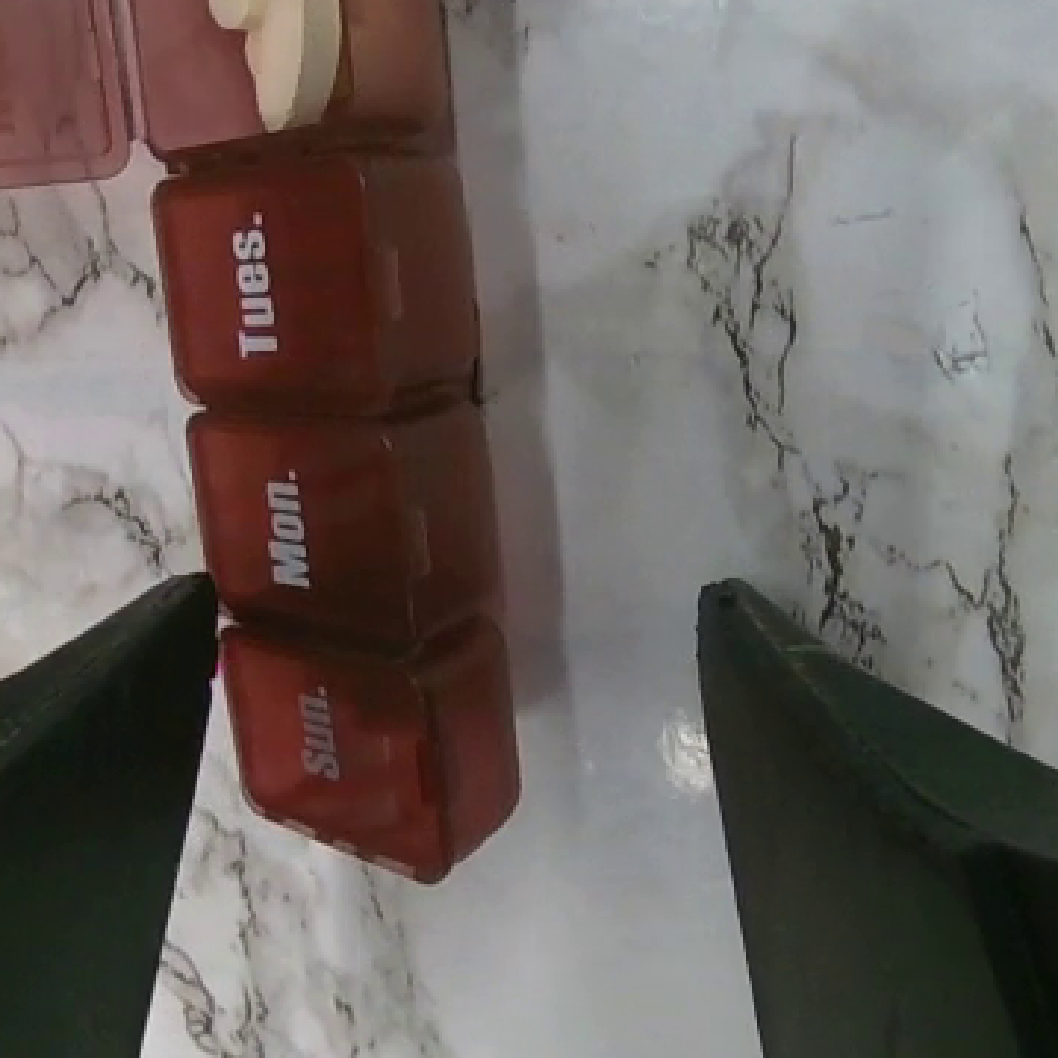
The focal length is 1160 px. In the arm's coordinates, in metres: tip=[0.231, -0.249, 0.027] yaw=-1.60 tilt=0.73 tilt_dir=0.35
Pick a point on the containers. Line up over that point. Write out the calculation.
Containers: pixel (328, 378)
Spot straight below the gripper: (456, 610)
Offset right in the picture ≈ -0.009 m
Offset up in the picture ≈ 0.032 m
Picture right, in the arm's axes = (cos(yaw), sin(yaw)) = (cos(-1.60), sin(-1.60)) = (-0.029, -1.000)
Picture up, in the arm's axes = (-sin(yaw), cos(yaw)) = (1.000, -0.029)
Move = offset right × picture right + offset up × picture up = -0.009 × (-0.029, -1.000) + 0.032 × (1.000, -0.029) = (0.032, 0.008) m
Goal = tip + move = (0.231, -0.249) + (0.032, 0.008) = (0.263, -0.241) m
Distance to move = √(0.032² + 0.008²) = 0.033 m
Already lined up (within 0.02 m)? 0.033 ≥ 0.02, so no
